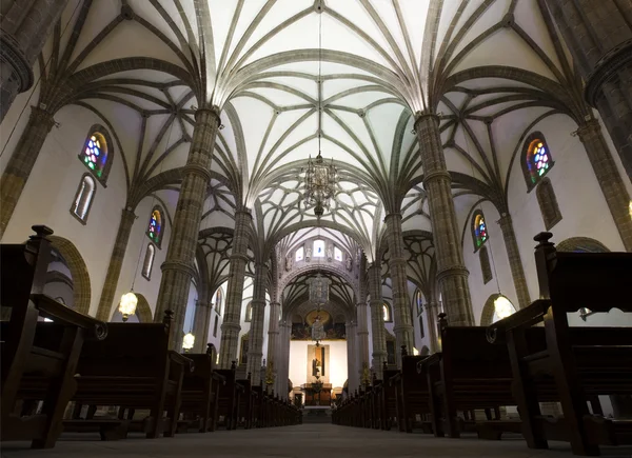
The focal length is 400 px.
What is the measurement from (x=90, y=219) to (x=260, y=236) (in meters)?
11.0

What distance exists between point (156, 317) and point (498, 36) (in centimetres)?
1427

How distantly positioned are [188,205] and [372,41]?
29.4 ft

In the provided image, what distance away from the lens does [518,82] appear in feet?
50.0

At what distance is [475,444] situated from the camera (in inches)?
131

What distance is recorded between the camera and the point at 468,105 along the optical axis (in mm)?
17125

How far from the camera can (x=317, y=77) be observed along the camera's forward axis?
16859 mm

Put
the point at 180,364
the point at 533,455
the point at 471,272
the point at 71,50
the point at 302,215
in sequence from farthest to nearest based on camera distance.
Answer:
1. the point at 302,215
2. the point at 471,272
3. the point at 71,50
4. the point at 180,364
5. the point at 533,455

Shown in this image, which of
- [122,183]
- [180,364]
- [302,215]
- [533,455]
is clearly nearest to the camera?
[533,455]

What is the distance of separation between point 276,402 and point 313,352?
2384 cm

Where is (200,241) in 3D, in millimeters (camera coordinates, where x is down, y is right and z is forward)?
(886, -8083, 27891)

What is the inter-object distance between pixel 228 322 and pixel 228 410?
9.29m

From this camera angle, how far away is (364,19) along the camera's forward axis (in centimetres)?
1420

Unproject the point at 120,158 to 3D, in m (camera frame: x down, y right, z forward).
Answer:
(-3.23, -8.94, 18.20)

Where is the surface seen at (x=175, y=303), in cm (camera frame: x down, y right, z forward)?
(199, -375, 1061)

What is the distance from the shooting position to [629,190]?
38.7ft

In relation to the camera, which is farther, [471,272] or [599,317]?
[471,272]

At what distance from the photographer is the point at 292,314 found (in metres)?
40.2

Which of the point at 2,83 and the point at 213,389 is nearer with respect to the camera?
the point at 2,83

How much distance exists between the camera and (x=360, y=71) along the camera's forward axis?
52.9 feet

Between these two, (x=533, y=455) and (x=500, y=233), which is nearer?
(x=533, y=455)

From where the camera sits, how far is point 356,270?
102 ft

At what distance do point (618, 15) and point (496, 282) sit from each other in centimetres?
1583
